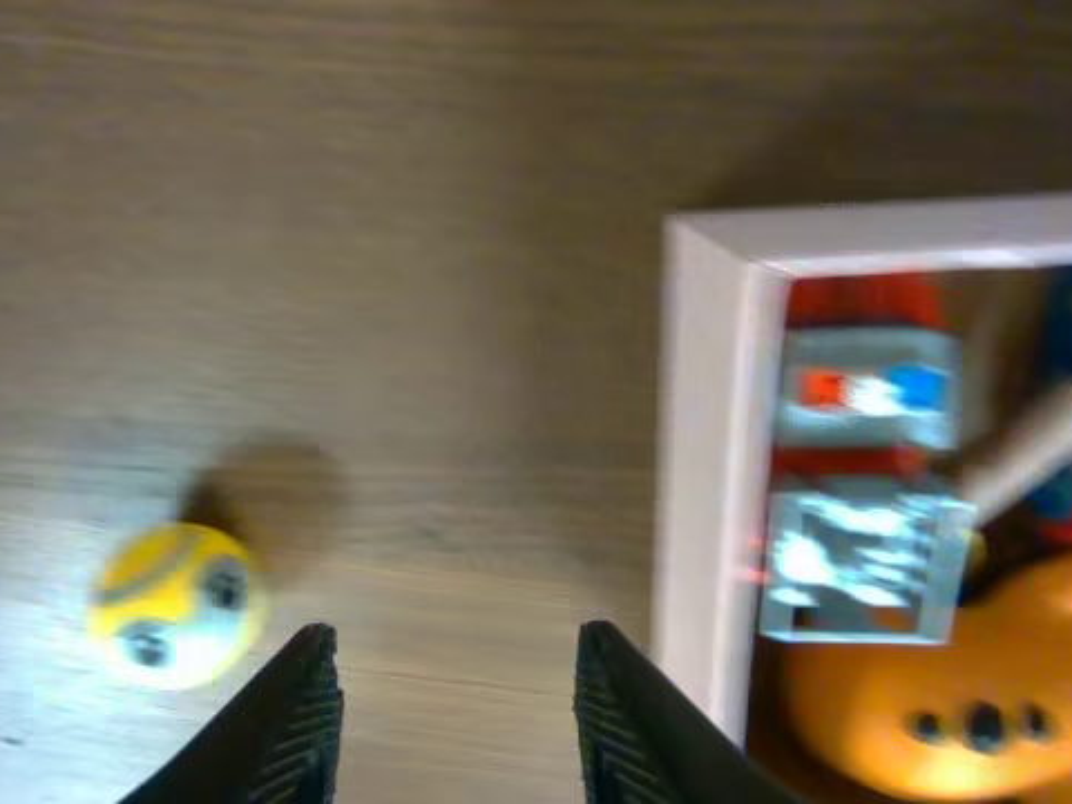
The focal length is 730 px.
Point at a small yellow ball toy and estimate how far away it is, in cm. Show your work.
Pixel: (177, 595)
Edges: (121, 550), (233, 662)
Span in the image = sqrt((233 - 121)**2 + (662 - 550)**2) = 158 px
True span ~ 5.6 cm
Distance = focal length * true span / span in the image = 730 * 5.6 / 158 = 25.9 cm
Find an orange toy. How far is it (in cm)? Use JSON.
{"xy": [1026, 713], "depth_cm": 19.9}
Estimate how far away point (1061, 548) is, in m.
0.222
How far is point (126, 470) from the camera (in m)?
0.287
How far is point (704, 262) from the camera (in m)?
0.199
